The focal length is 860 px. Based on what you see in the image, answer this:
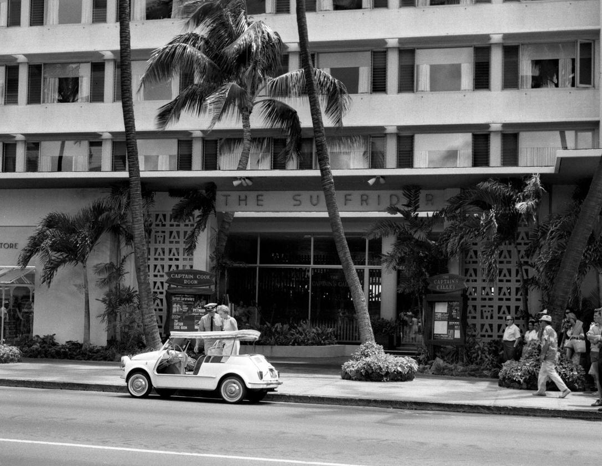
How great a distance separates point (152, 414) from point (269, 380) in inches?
109

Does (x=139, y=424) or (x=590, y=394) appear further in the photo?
(x=590, y=394)

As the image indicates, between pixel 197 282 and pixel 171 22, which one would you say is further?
pixel 171 22

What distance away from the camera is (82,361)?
25376mm

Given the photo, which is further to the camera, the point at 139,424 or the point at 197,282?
the point at 197,282

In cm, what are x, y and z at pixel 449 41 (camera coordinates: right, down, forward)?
(482, -619, 2778)

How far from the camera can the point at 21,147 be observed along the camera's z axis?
31.1 meters

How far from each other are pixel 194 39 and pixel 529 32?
10383mm

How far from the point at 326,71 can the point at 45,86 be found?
10303 millimetres

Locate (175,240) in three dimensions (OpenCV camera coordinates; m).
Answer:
(-4.03, 0.24, 27.56)

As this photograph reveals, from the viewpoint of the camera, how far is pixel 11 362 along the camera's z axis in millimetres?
23745

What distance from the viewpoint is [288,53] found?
29477mm

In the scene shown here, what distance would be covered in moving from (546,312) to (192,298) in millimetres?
10855

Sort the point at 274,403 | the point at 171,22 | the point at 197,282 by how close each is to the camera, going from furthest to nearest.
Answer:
1. the point at 171,22
2. the point at 197,282
3. the point at 274,403

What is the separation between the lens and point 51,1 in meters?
31.5

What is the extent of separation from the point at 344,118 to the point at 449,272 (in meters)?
6.78

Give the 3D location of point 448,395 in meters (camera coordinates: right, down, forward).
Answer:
(2.95, 3.25, 16.98)

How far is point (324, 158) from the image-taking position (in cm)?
2014

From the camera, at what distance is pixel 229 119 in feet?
94.3

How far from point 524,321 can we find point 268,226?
1139cm

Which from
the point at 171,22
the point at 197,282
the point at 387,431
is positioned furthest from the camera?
the point at 171,22

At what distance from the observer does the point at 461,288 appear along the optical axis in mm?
22322

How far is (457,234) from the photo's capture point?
2285cm
